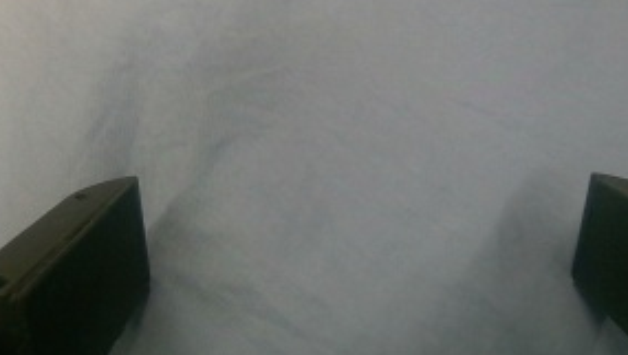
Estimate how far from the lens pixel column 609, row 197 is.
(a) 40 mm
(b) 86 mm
b
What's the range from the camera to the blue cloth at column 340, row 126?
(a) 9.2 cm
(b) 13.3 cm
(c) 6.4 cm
b
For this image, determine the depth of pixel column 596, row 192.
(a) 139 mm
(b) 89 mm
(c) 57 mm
b
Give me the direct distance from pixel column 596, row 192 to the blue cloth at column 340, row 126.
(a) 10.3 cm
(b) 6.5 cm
b
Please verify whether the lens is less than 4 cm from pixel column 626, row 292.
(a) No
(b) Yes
a
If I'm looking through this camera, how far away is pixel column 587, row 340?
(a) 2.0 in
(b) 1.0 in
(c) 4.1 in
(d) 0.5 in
c
